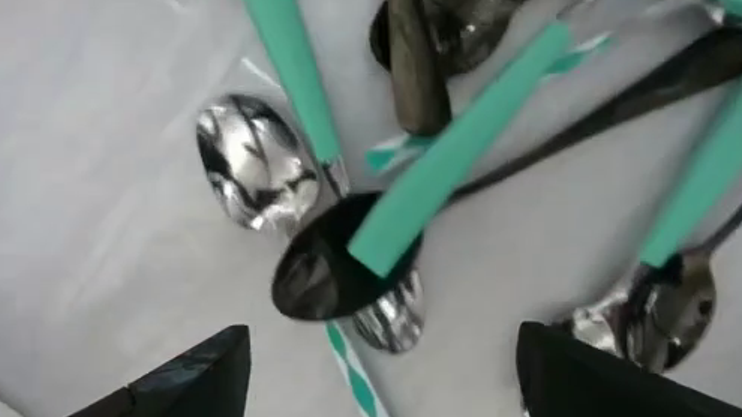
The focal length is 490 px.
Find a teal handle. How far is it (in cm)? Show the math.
Position in the image: (406, 207)
Endpoints: (363, 262), (558, 21)
Size in the image = √((558 - 363)² + (262 - 21)²) = 310 px
True size ≈ 11.2 cm
Distance from the camera = focal length · true size / size in the image = 490 · 11.2 / 310 = 17.7 cm
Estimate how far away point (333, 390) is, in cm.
23.0
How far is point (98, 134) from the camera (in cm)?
19.8
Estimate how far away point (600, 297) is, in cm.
20.8
